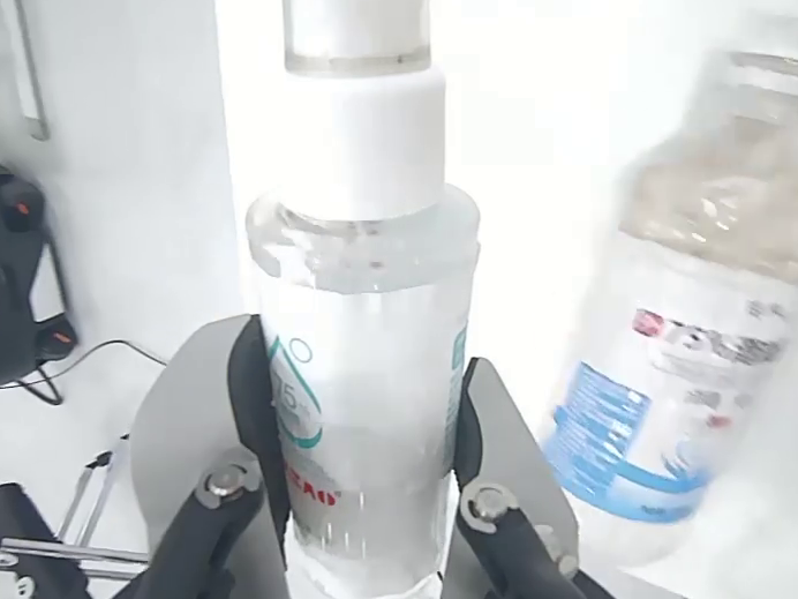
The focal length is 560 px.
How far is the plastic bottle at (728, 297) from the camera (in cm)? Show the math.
True size ≈ 5.7 cm
Edge pixels: (611, 241), (793, 329)
Size in the image = sqrt((793 - 611)^2 + (329 - 241)^2) = 202 px
Distance = focal length * true size / size in the image = 560 * 5.7 / 202 = 15.8 cm
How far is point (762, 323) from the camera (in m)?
0.153
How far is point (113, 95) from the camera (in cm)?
131.9
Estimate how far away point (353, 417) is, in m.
0.096
